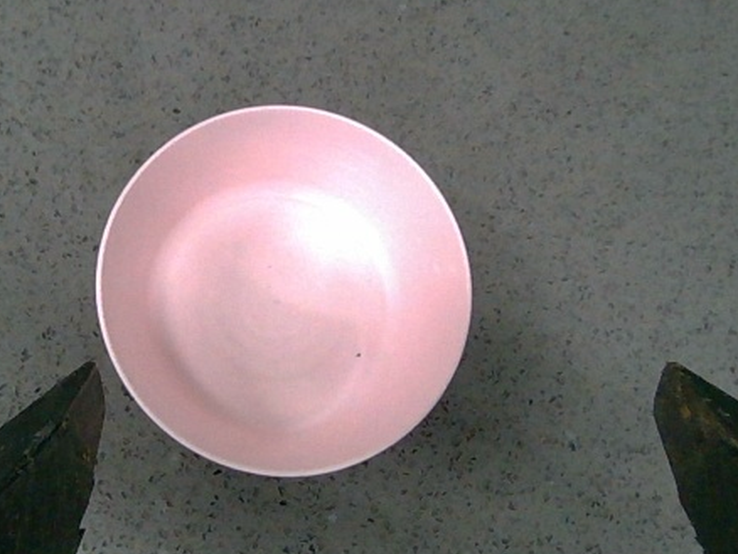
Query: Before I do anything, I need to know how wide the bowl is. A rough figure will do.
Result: For the bowl, the width is 12cm.
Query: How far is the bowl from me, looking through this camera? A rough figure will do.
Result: The estimated depth of the bowl from the camera is 26cm.
